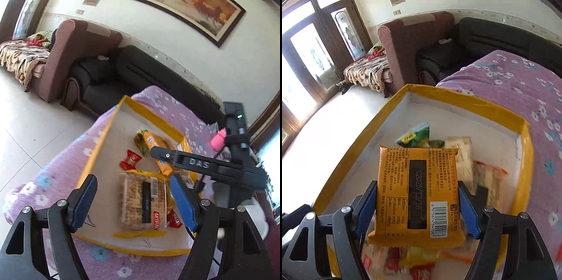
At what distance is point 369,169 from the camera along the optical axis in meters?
0.183

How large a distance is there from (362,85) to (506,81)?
2.023m

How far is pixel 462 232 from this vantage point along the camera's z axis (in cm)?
7.8

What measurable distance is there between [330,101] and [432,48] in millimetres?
2196

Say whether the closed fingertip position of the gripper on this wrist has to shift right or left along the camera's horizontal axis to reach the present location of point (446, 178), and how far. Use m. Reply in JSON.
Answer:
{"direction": "right", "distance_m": 0.025}

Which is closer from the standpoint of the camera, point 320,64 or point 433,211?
point 433,211

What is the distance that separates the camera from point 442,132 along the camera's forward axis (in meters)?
0.205

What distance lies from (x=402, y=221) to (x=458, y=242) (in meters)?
0.046

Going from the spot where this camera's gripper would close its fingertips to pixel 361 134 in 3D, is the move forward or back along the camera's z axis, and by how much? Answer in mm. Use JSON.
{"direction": "forward", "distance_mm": 50}

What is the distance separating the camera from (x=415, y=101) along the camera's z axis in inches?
9.58

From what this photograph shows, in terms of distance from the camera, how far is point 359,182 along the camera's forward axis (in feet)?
0.568

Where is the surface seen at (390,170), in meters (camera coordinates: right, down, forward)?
(-0.025, 0.025, 0.105)

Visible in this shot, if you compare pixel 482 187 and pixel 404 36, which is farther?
pixel 404 36

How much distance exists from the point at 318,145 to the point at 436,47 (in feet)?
6.052

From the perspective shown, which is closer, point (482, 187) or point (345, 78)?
point (482, 187)

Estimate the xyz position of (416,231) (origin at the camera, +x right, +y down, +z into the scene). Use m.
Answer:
(-0.004, 0.066, 0.079)

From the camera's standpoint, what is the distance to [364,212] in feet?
0.229

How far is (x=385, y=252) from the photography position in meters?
0.097

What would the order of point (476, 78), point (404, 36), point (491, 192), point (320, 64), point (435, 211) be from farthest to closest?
point (320, 64), point (404, 36), point (476, 78), point (491, 192), point (435, 211)

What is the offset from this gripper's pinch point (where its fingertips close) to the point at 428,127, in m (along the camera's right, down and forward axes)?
(0.013, -0.060, 0.046)

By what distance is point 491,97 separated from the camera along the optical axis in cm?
23.6

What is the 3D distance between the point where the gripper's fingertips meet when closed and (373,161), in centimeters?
9.4

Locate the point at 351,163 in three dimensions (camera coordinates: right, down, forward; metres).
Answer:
(-0.102, 0.032, 0.171)

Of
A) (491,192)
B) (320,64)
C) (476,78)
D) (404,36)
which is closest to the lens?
(491,192)

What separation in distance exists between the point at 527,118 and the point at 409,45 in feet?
3.806

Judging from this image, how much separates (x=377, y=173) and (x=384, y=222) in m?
0.106

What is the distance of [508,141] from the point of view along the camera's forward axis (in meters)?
0.180
